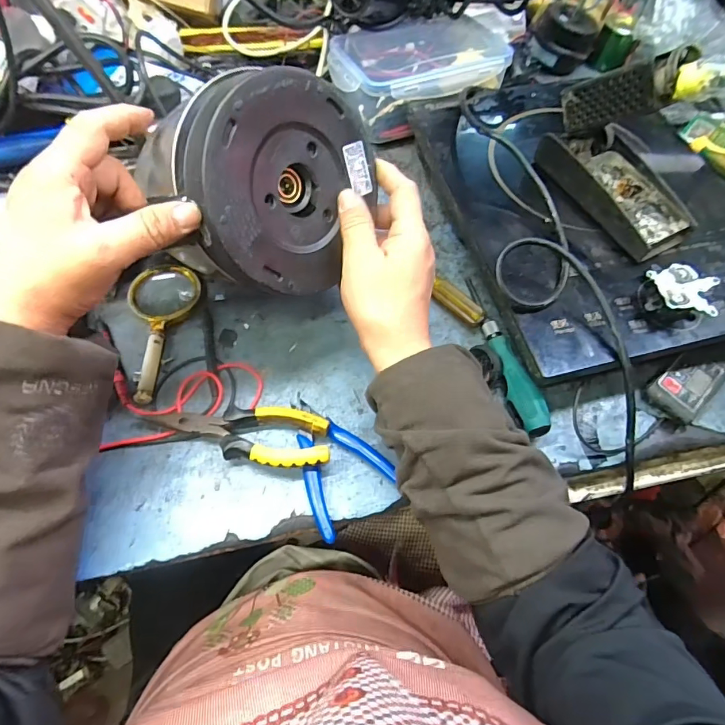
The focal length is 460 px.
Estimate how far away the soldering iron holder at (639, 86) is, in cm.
40.7
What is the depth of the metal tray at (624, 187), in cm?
45.9
